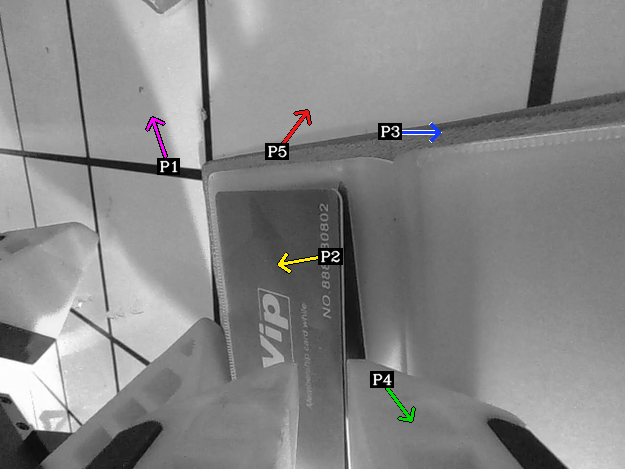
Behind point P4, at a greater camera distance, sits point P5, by 3.6 cm.
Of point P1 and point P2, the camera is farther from point P1.
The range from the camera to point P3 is 8.1 cm.
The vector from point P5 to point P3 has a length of 3.9 cm.
